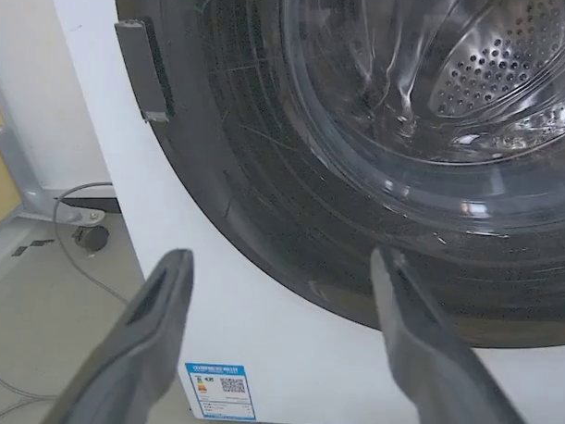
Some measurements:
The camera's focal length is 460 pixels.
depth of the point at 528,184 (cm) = 36
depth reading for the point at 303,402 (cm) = 50
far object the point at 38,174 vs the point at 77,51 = point at 38,174
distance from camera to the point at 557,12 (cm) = 31
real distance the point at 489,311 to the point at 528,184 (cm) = 11
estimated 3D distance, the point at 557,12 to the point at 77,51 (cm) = 34
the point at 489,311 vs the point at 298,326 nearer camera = point at 489,311
